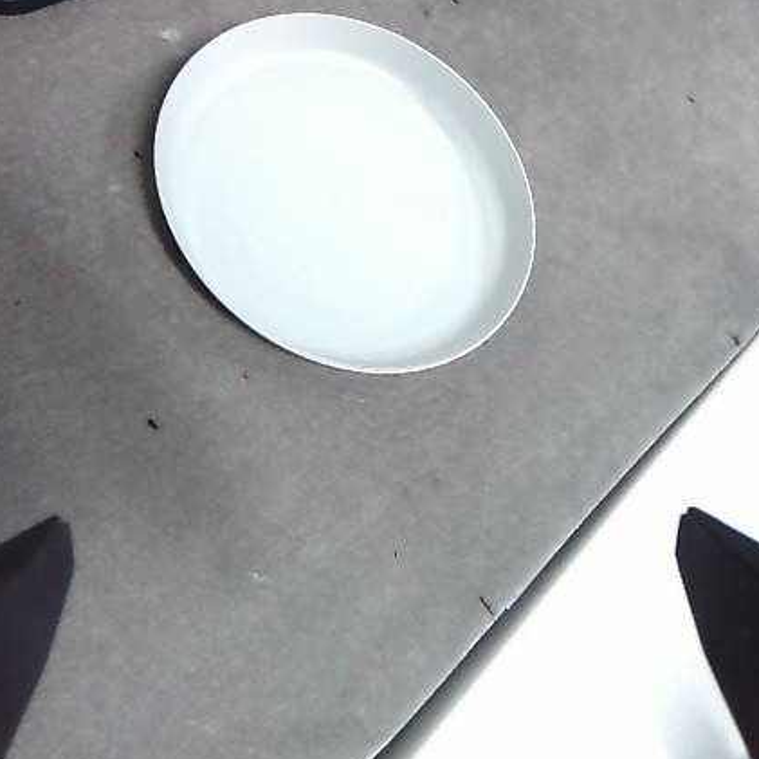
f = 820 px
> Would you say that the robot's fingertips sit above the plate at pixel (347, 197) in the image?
no
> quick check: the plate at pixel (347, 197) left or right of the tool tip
left
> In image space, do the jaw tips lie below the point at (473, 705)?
no
